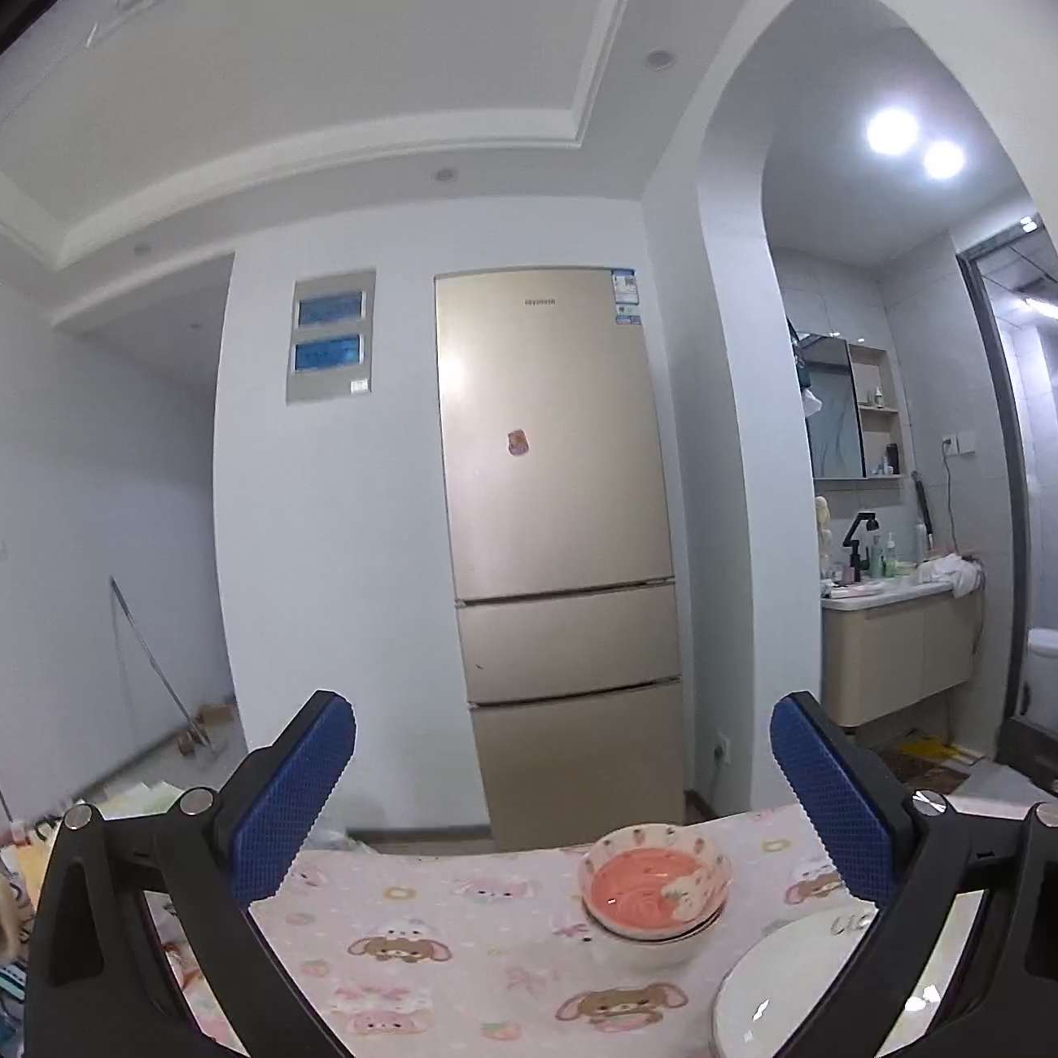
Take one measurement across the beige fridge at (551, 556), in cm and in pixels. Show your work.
True span ~ 50.9 cm
Opposite edges: (453, 565), (669, 546)
Apparent span = sqrt((669 - 453)**2 + (565 - 546)**2) = 217 px
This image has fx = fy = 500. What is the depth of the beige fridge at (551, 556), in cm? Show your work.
Distance from the camera = focal length * true span / apparent span = 500 * 50.9 / 217 = 117.3 cm
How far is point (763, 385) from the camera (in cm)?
129.8
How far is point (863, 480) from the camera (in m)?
1.794
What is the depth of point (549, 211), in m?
1.648
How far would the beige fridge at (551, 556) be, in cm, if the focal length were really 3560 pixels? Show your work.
Distance from the camera = focal length * true span / apparent span = 3560 * 50.9 / 217 = 835.0 cm
